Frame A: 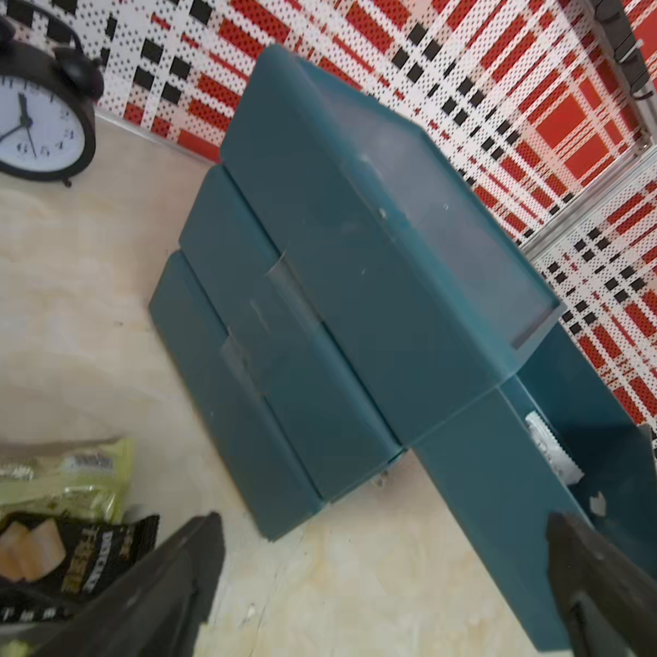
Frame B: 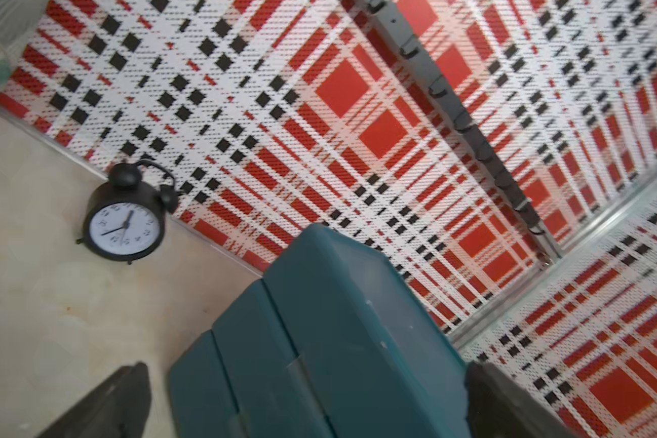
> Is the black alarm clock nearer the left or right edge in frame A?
Left.
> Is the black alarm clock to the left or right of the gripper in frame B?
Left.
